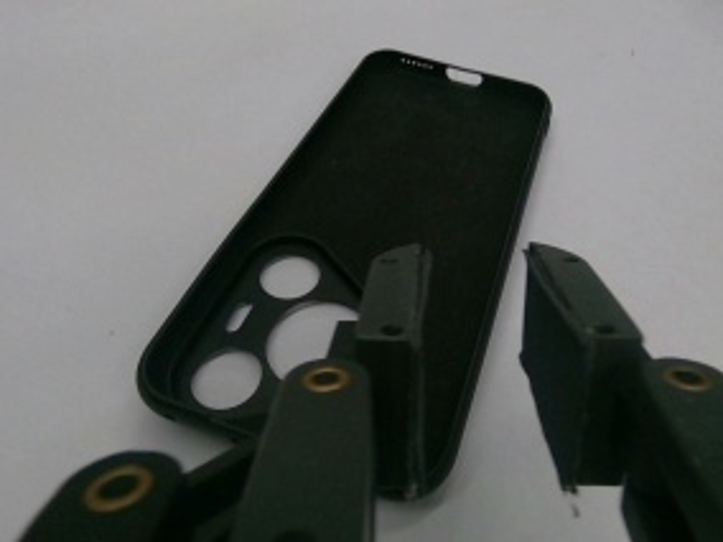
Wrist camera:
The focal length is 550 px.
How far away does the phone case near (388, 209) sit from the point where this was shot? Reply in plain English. Estimated at 18.3 centimetres.
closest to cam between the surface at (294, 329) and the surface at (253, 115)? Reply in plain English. Should be the surface at (294, 329).
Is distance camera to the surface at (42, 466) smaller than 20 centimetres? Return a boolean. True
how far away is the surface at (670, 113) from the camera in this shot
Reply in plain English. Around 21.8 centimetres.
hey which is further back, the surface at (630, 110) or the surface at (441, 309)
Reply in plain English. the surface at (630, 110)
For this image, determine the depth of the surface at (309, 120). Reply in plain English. That's 21.4 centimetres.
